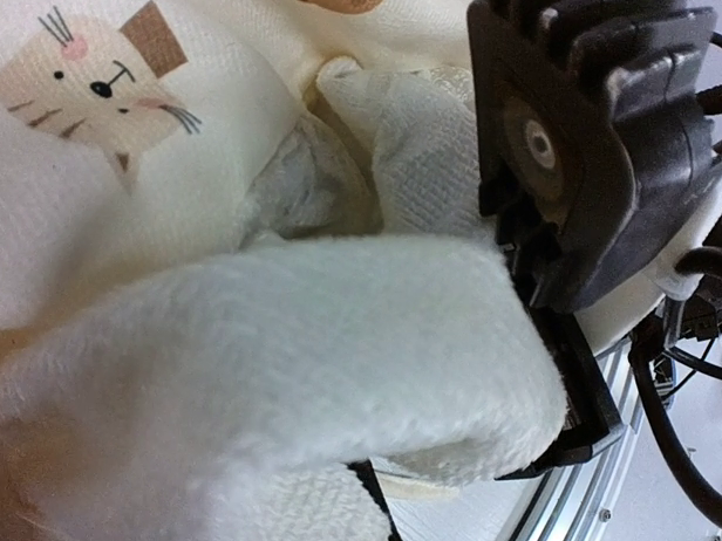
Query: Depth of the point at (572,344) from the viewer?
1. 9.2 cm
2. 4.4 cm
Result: 1. 9.2 cm
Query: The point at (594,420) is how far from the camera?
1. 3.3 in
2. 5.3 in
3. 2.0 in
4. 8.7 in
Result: 1. 3.3 in
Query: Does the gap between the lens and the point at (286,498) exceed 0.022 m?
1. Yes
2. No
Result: 1. Yes
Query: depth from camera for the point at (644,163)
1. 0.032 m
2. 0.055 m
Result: 1. 0.032 m
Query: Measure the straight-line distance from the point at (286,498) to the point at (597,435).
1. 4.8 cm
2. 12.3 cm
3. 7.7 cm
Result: 3. 7.7 cm
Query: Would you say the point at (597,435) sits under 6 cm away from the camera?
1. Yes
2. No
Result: 2. No
